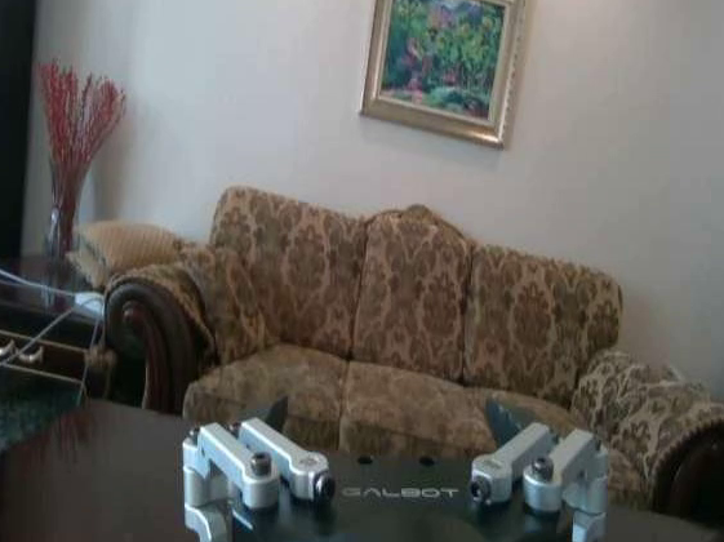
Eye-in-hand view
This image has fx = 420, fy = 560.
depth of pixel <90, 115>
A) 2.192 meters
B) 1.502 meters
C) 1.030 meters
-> A)
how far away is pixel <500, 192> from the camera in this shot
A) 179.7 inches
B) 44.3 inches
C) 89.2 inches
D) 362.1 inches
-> C)
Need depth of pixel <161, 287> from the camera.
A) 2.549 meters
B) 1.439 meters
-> B)
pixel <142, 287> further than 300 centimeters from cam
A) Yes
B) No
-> B)
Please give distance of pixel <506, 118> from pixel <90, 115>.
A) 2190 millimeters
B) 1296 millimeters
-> A)
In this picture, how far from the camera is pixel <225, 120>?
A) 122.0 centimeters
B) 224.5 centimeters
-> B)
